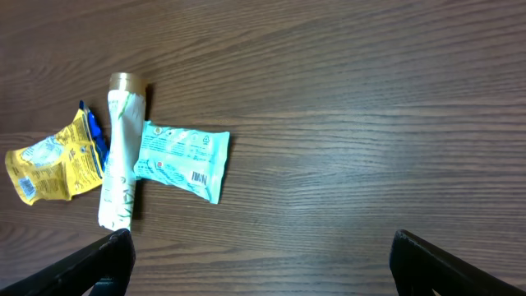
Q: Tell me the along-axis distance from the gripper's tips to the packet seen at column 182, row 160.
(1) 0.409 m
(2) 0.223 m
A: 2
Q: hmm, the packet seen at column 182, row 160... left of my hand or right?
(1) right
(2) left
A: 2
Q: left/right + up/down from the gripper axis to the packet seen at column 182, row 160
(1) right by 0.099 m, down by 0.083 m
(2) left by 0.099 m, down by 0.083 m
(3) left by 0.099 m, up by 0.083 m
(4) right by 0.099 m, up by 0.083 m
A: 2
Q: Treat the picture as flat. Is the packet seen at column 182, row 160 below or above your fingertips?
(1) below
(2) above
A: 2
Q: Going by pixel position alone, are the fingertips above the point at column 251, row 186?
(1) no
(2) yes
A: 1
